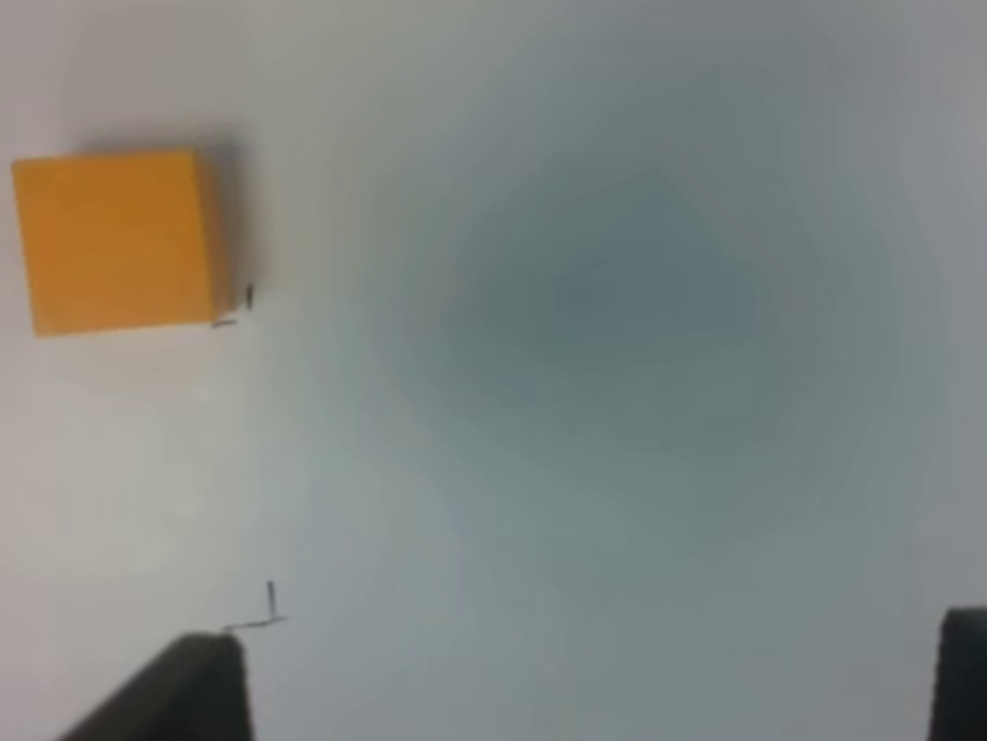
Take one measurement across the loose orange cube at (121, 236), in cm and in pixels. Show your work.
True size ~ 3.9 cm
Endpoints: (115, 153), (129, 327)
Size in the image = sqrt((129 - 115)**2 + (327 - 153)**2) = 175 px
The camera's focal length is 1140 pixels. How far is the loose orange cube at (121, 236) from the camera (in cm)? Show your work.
Depth = focal length * true size / size in the image = 1140 * 3.9 / 175 = 25.4 cm
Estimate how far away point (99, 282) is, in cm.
25.6
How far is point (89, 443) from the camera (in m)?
0.30
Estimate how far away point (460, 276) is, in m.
0.31
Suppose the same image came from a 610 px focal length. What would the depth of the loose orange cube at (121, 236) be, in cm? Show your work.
Depth = focal length * true size / size in the image = 610 * 3.9 / 175 = 13.6 cm
